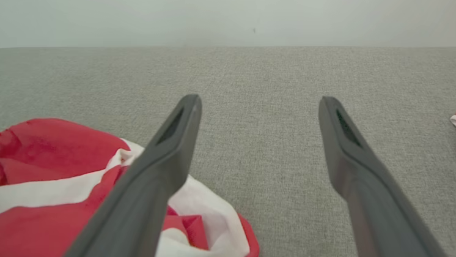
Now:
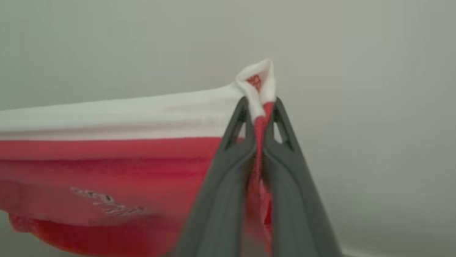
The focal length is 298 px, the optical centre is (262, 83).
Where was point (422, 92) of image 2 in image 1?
out of view
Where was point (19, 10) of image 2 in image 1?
out of view
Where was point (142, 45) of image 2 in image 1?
out of view
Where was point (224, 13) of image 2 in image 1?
out of view
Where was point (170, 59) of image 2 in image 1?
out of view
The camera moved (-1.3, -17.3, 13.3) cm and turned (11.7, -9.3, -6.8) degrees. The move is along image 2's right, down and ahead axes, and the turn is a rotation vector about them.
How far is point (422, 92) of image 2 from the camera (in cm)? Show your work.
Same point in image 1: out of view, so can't triangulate
Depth: about 43.6 cm
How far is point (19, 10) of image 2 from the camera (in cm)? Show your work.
Same point in image 1: out of view, so can't triangulate
Depth: about 65.2 cm
